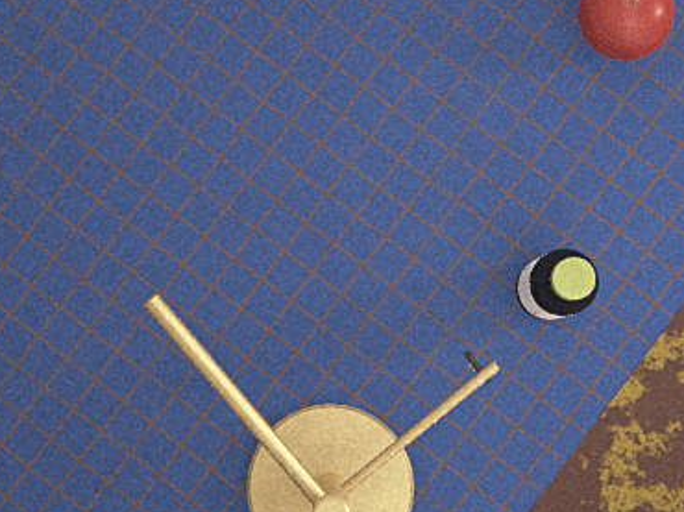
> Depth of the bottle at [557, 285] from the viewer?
~42.9 inches
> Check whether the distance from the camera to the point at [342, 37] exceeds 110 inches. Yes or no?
no
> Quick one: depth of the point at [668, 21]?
~46.7 inches
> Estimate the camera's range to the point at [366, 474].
~42.2 inches
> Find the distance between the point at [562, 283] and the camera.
~42.9 inches
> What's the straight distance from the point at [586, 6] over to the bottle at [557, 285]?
~9.5 inches
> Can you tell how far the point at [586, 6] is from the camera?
~46.9 inches
